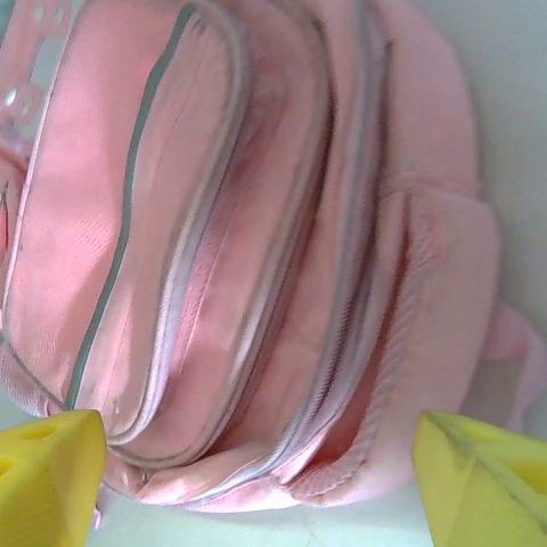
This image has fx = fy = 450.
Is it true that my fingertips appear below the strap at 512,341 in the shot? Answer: Yes
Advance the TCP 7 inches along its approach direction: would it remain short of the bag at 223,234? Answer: No
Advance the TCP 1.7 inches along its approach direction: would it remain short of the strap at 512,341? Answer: Yes
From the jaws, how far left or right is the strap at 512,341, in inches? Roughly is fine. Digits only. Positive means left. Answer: -4
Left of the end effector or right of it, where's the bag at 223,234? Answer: left
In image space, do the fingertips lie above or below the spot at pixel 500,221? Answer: Below
